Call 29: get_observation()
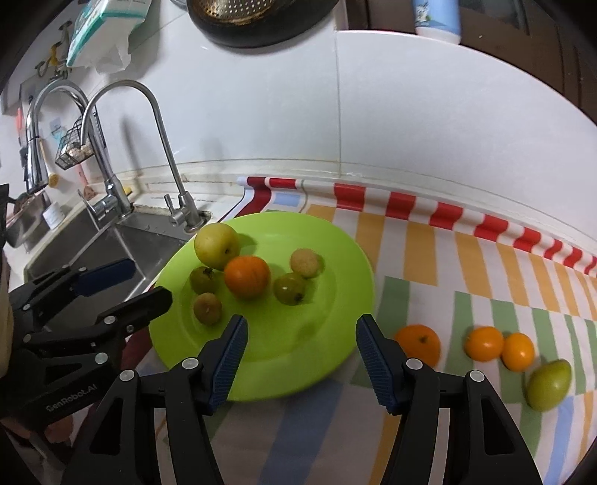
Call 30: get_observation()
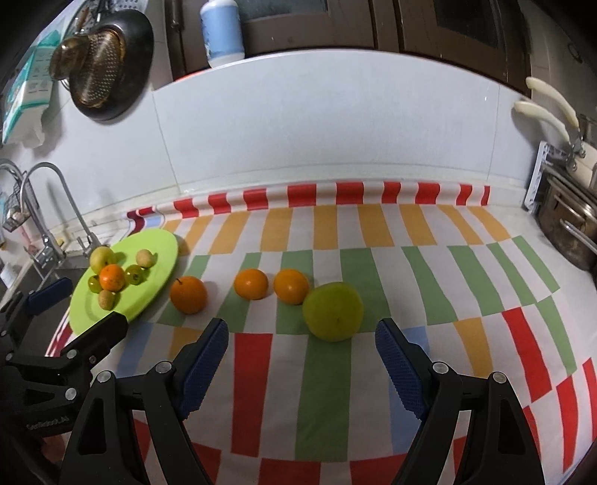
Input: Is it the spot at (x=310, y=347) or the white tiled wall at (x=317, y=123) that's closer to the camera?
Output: the spot at (x=310, y=347)
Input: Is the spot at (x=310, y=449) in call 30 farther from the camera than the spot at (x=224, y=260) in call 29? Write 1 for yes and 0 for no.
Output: 0
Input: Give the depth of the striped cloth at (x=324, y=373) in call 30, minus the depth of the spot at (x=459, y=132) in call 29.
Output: -3.3 cm
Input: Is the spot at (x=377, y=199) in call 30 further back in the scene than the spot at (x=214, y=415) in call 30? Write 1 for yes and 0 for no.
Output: 1
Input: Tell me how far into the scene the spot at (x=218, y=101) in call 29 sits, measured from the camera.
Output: about 28.0 cm
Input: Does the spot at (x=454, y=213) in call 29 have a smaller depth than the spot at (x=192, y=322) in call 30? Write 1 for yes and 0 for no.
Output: 0
